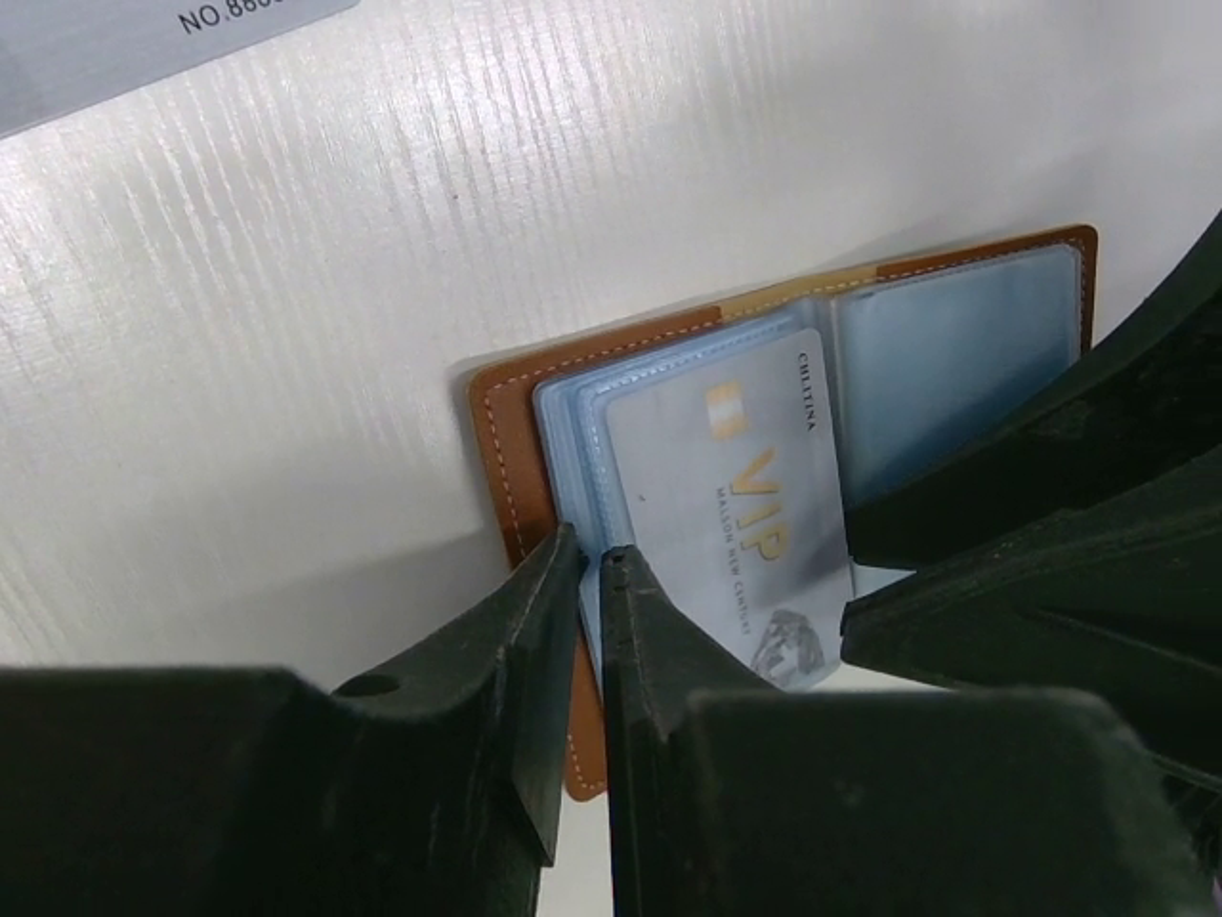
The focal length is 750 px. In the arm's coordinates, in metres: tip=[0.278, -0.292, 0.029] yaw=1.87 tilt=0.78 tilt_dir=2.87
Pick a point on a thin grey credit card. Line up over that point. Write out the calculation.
Thin grey credit card: pixel (73, 56)
Spot straight below the gripper: (577, 556)
Error right in the image ≈ -0.073 m
Error up in the image ≈ 0.085 m
Image right, in the arm's axes = (cos(yaw), sin(yaw)) = (cos(1.87), sin(1.87)) = (-0.295, 0.956)
Image up, in the arm's axes = (-sin(yaw), cos(yaw)) = (-0.956, -0.295)
Move = error right × image right + error up × image up = -0.073 × (-0.295, 0.956) + 0.085 × (-0.956, -0.295) = (-0.060, -0.095) m
Goal = tip + move = (0.278, -0.292) + (-0.060, -0.095) = (0.218, -0.387) m
Length of the move = √((-0.060)² + (-0.095)²) = 0.112 m
Lined up to begin with (within 0.02 m)? 0.112 ≥ 0.02, so no
